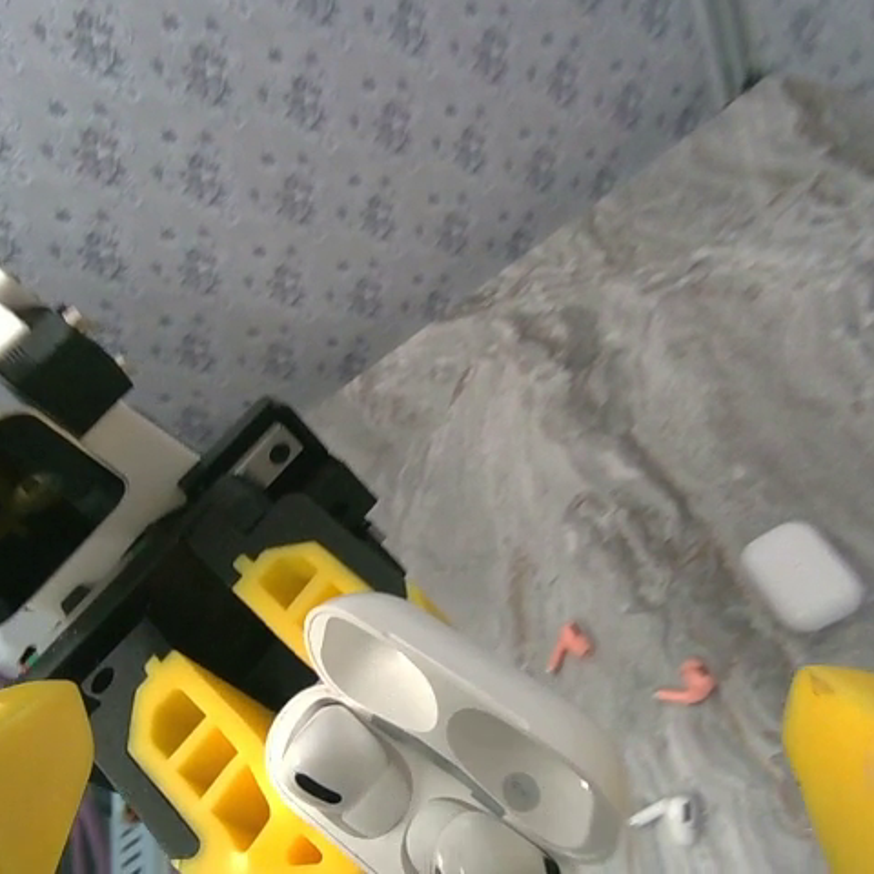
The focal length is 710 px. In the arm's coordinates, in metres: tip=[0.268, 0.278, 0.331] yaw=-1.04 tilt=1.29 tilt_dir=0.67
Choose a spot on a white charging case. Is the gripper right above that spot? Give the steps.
White charging case: pixel (485, 738)
Going straight down, the gripper lands at: (499, 765)
Gap right in the image ~ -0.002 m
Gap up in the image ~ 0.003 m
Image right, in the arm's axes = (cos(yaw), sin(yaw)) = (cos(-1.04), sin(-1.04)) = (0.506, -0.862)
Image up, in the arm's axes = (-sin(yaw), cos(yaw)) = (0.862, 0.506)
Move = gap right * image right + gap up * image up = -0.002 * (0.506, -0.862) + 0.003 * (0.862, 0.506) = (0.002, 0.003) m
Target = tip + move = (0.268, 0.278) + (0.002, 0.003) = (0.270, 0.281) m
Length of the move = sqrt(0.002**2 + 0.003**2) = 0.004 m
Lined up (within 0.02 m)? 0.004 < 0.02, so yes
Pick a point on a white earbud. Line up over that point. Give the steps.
White earbud: pixel (678, 811)
Going straight down, the gripper lands at: (499, 765)
Gap right in the image ~ -0.016 m, ignoring height (the point only appears right of the landing spot because of the viewpoint)
Gap up in the image ~ 0.079 m, ignoring height (the point only appears below the landing spot because of the viewpoint)
Image right, in the arm's axes = (cos(yaw), sin(yaw)) = (cos(-1.04), sin(-1.04)) = (0.506, -0.862)
Image up, in the arm's axes = (-sin(yaw), cos(yaw)) = (0.862, 0.506)
Move = gap right * image right + gap up * image up = -0.016 * (0.506, -0.862) + 0.079 * (0.862, 0.506) = (0.060, 0.054) m
Target = tip + move = (0.268, 0.278) + (0.060, 0.054) = (0.328, 0.332) m
Length of the move = sqrt(0.060**2 + 0.054**2) = 0.081 m
Lined up to begin with (within 0.02 m)? 0.081 >= 0.02, so no
